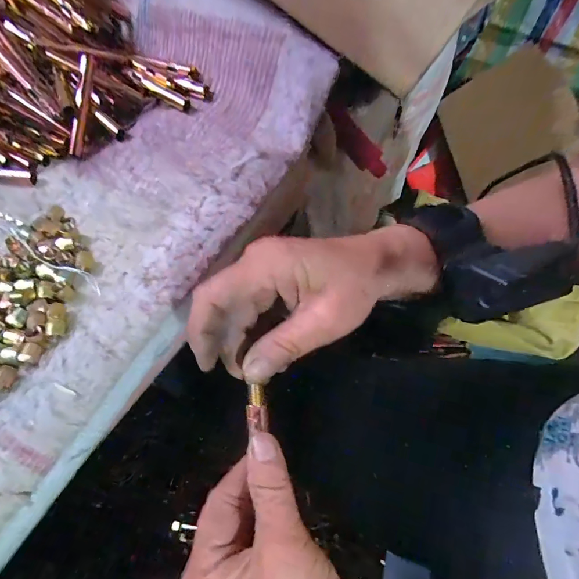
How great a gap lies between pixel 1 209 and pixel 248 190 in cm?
20.6

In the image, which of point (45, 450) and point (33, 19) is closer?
point (45, 450)

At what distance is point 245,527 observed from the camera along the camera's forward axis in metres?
0.179

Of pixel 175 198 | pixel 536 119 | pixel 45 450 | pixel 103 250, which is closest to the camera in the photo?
pixel 45 450

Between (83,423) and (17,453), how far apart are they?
0.120 ft

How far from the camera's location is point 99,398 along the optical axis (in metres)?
0.218

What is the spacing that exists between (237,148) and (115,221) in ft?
0.412

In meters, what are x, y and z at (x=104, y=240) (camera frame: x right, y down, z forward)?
(-0.146, -0.038, 0.291)

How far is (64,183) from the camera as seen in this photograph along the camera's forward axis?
32.4 centimetres

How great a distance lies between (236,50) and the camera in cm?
36.1

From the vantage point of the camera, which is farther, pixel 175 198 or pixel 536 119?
pixel 536 119

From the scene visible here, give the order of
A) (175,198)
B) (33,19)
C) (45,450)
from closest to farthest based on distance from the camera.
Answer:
(45,450)
(175,198)
(33,19)

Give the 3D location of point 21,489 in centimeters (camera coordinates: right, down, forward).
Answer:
(-14.6, 10.9, 18.5)

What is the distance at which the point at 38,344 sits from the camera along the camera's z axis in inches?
8.89

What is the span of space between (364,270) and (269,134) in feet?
0.685

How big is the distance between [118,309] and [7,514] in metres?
0.130

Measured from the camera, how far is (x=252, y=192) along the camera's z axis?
32.2 cm

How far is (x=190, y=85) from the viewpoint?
381 millimetres

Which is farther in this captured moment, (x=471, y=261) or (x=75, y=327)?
(x=471, y=261)

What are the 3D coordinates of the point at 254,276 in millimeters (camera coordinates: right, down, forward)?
(-19, -6, 196)

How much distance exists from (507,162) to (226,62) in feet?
3.219

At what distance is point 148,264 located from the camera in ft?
0.883

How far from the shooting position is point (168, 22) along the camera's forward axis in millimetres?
383
